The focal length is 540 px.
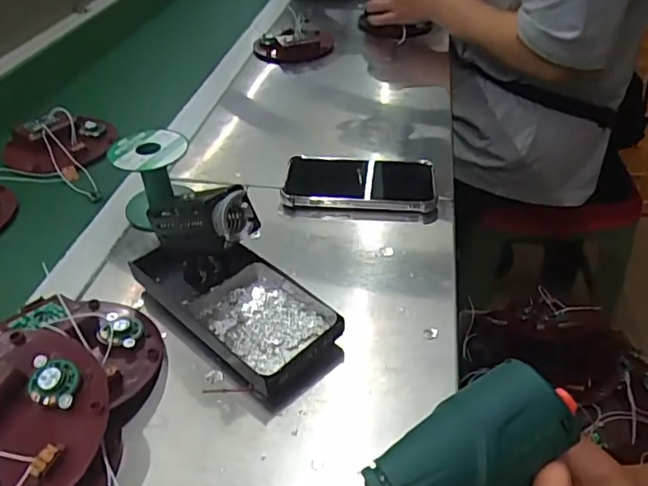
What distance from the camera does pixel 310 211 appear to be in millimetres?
526

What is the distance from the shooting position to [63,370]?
0.330m

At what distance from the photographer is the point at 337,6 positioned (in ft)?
3.489

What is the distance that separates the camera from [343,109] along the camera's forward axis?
1000mm

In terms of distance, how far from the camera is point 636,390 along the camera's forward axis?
2.352 ft

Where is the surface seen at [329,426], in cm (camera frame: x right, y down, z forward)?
(0.4, 11.7, 34.4)

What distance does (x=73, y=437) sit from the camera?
31.4cm

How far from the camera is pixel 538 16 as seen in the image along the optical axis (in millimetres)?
689

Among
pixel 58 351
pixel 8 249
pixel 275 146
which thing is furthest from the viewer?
pixel 275 146

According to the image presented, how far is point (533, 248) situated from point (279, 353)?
1050 mm

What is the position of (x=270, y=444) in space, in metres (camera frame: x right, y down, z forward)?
(-0.033, 0.124, 0.336)

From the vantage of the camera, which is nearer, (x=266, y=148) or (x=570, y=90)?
(x=570, y=90)

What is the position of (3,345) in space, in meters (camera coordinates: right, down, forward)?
(-0.207, 0.066, 0.355)

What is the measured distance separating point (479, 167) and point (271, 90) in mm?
370

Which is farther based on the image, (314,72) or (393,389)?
(314,72)

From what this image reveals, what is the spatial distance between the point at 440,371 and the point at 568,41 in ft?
1.664

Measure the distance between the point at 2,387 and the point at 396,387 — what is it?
0.791 feet

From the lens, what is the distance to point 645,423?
687mm

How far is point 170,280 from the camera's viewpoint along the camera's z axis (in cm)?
44.0

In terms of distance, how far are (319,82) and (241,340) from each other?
59.5 cm

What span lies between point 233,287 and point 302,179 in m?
0.195

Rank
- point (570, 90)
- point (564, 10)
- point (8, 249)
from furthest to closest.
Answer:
point (570, 90) > point (564, 10) > point (8, 249)

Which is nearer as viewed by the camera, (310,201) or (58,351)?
(58,351)
